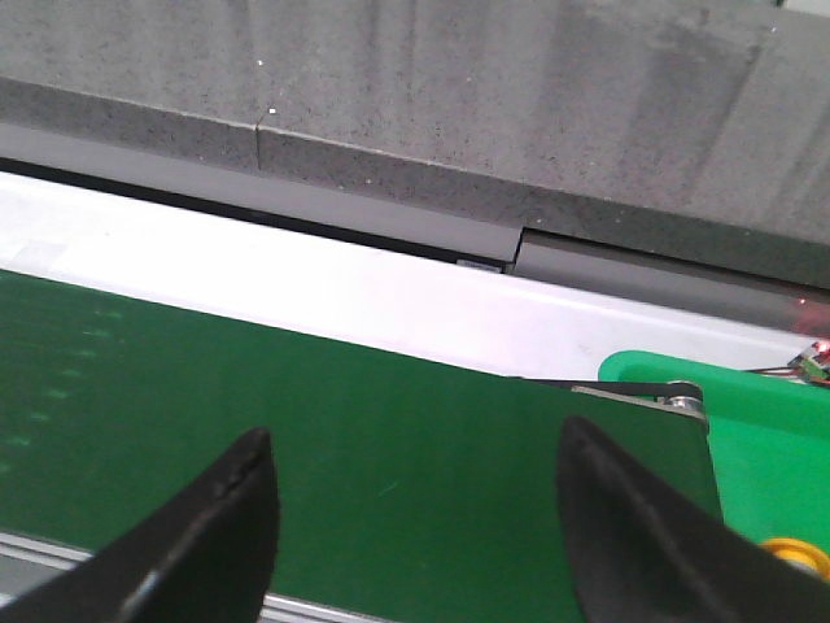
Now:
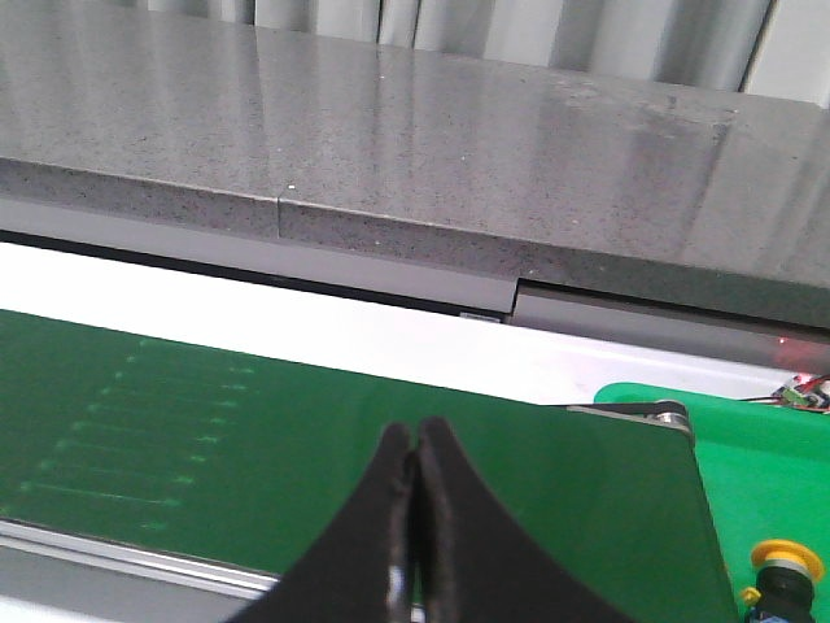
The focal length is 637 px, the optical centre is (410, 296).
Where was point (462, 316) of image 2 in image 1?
[459, 263]
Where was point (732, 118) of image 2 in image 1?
[769, 38]
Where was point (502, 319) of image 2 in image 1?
[503, 269]
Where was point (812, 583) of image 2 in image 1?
[820, 588]
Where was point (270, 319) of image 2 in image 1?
[248, 262]
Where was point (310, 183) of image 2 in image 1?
[294, 107]
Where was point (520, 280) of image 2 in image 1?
[526, 229]
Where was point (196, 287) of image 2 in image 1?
[166, 221]
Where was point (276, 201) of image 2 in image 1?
[255, 129]
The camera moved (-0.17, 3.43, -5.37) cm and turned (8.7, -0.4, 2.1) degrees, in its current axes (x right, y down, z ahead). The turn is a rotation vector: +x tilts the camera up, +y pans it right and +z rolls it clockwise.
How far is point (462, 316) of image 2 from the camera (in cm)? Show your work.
Same point in image 1: (459, 263)
Lens distortion: small
Without the rotation = (459, 263) rotated by (-8.7, 0.4, -2.1) degrees = (464, 358)
Shift in y = 358 − 316 = 42 px
Pixels from centre = 358 − 296 = 62 px
Depth = (focal length × move down − pixels from centre × move ahead) ÷ shift = (637 × 3.43 − 62 × (-5.37)) ÷ 42 = (2184.91 − (-332.94)) ÷ 42 = 2517.85 ÷ 42 = 59.9 cm
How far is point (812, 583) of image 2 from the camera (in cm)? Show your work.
Same point in image 1: (820, 588)
Lens distortion: small
Without the rotation = (820, 588) rotated by (-8.7, 0.4, -2.1) degrees = (875, 699)
Shift in y = 699 − 583 = 116 px
Pixels from centre = 699 − 296 = 403 px
Depth = (focal length × move down − pixels from centre × move ahead) ÷ shift = (637 × 3.43 − 403 × (-5.37)) ÷ 116 = (2184.91 − (-2164.11)) ÷ 116 = 4349.02 ÷ 116 = 37.5 cm
